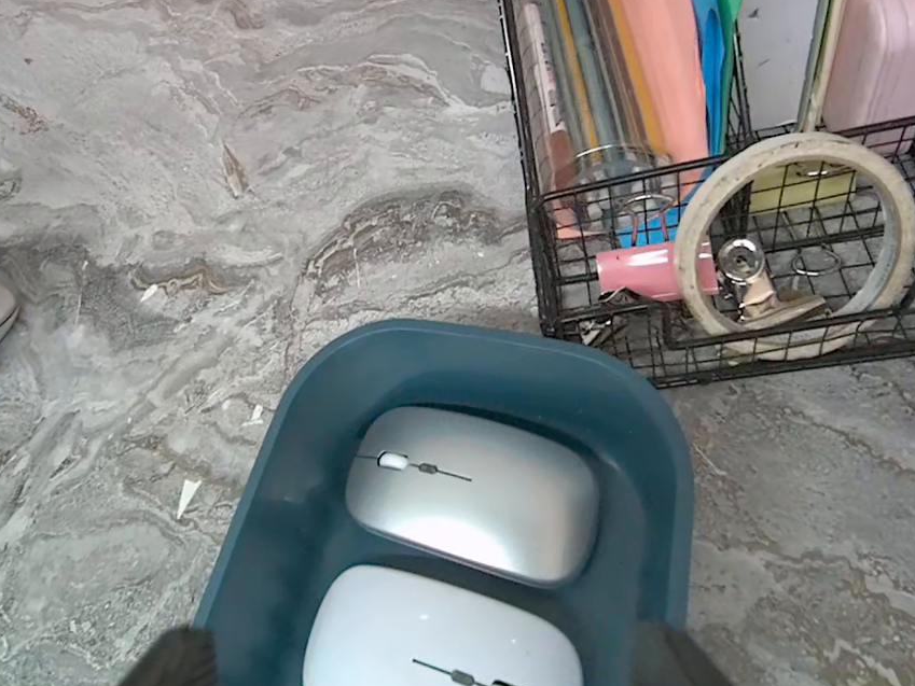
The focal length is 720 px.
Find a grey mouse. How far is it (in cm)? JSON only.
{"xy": [471, 500], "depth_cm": 30.0}
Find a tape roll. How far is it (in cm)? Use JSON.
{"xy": [801, 240], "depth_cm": 34.7}
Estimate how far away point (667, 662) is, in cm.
8.7
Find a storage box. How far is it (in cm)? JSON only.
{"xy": [443, 353], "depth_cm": 30.9}
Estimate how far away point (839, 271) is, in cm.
33.8
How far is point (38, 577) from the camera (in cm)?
36.3
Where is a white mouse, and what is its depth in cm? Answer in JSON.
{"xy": [443, 676], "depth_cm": 26.8}
